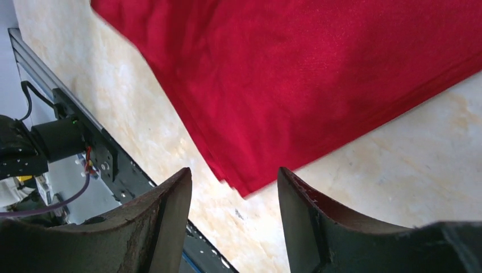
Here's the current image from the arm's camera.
Is the gripper more to the left than the cloth seen at (286, 74) is?
[A] Yes [B] No
[A] Yes
What is the remaining forward travel for the fingers to reach the cloth seen at (286, 74)?
[A] 0.012 meters [B] 0.055 meters [C] 0.033 meters [D] 0.020 meters
[B] 0.055 meters
